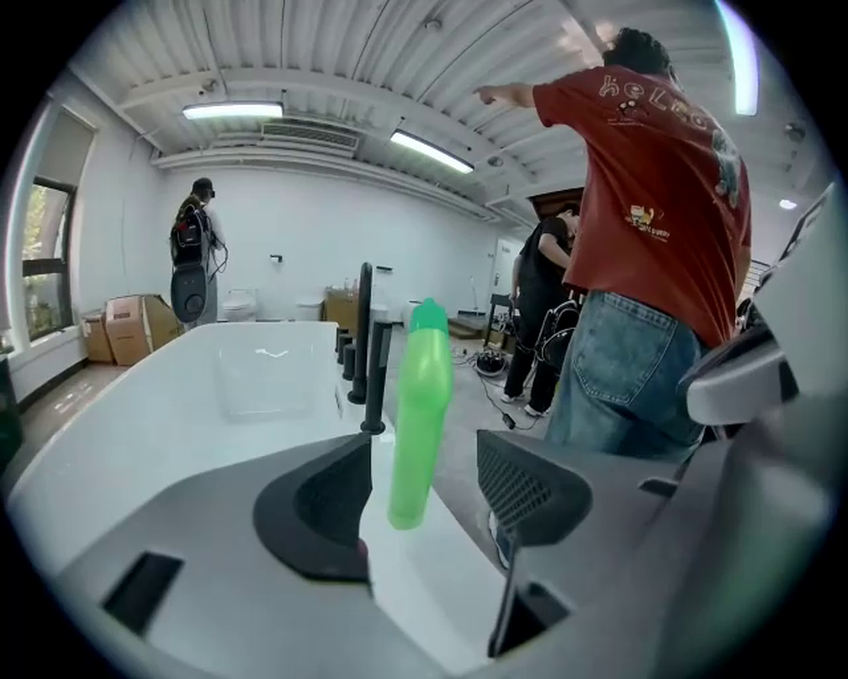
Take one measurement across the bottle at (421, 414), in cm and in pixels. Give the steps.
Real size ≈ 3.3 cm
Endpoints: (397, 412), (444, 417)
Apparent size = sqrt((444 - 397)^2 + (417 - 412)^2) = 47 px
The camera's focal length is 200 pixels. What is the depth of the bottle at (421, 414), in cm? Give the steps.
Distance = focal length * real size / apparent size = 200 * 3.3 / 47 = 14.0 cm
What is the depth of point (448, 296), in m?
3.937
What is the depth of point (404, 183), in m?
2.613
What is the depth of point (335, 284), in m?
2.906
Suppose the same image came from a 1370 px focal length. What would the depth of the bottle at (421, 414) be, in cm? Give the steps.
Distance = focal length * real size / apparent size = 1370 * 3.3 / 47 = 96.2 cm
